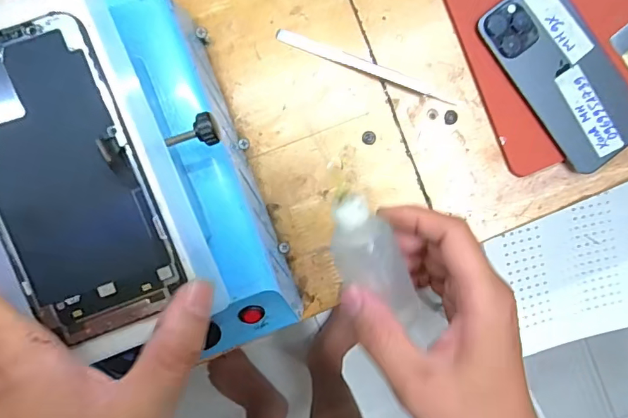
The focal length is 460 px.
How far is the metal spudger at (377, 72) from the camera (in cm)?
37.7
